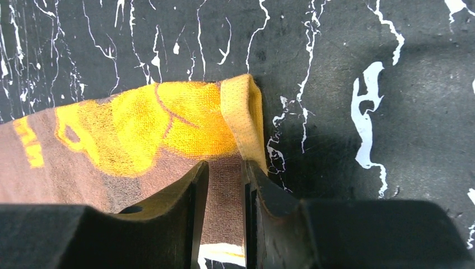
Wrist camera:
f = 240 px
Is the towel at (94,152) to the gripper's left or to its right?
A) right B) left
B) left
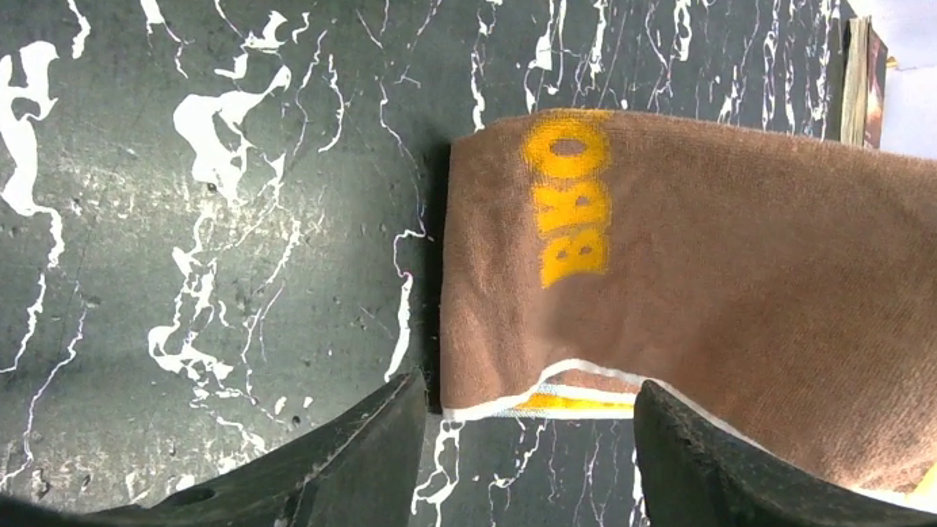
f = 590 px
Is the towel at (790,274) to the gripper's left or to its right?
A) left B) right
B) right
